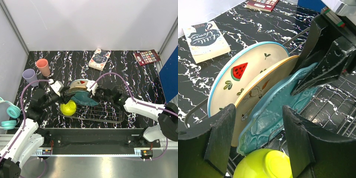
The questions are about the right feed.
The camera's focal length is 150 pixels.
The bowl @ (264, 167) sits 4in from the gripper's fingertips.
